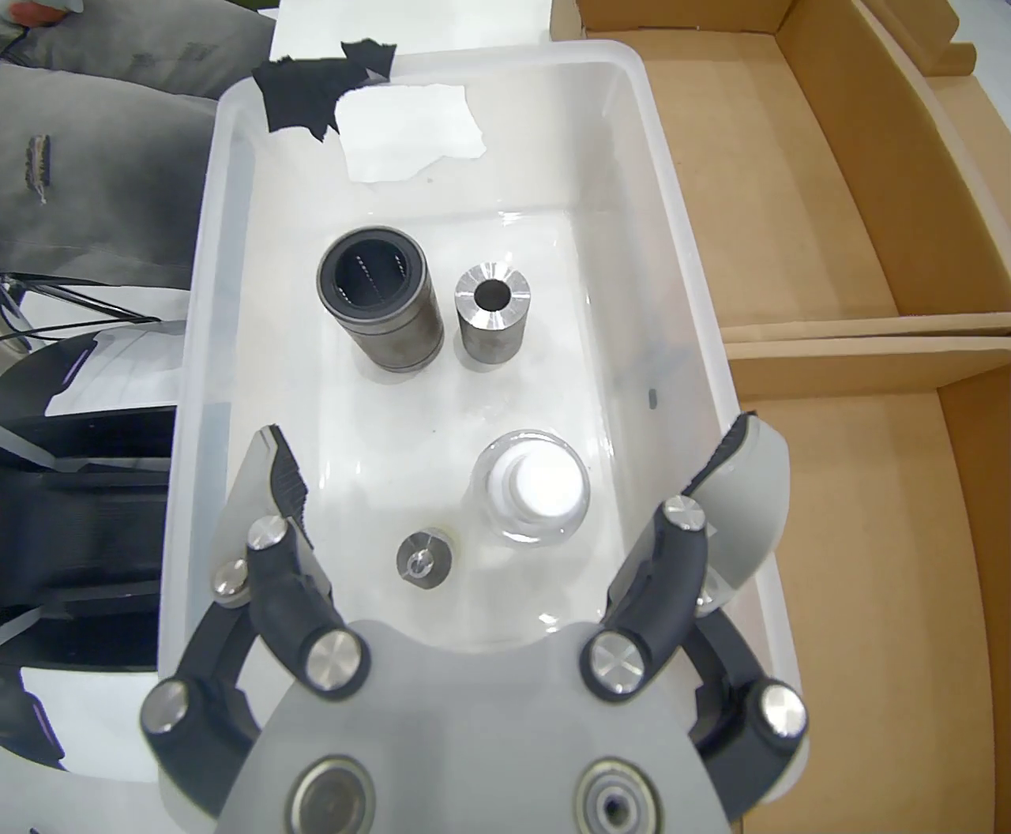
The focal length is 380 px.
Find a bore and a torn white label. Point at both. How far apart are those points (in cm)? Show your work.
Bore: at (491, 303), depth ~ 19.9 cm
Torn white label: at (407, 130), depth ~ 19.6 cm
Offset across the image ~ 10.3 cm
Depth offset = 19.9 - 19.6 = 0.3 cm
Total distance = sqrt(offset across the image**2 + depth offset**2) = sqrt(10.3**2 + 0.3**2) = 10.3 cm
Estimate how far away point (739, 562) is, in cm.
8.3
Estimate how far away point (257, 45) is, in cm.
40.9
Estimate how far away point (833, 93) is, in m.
0.256
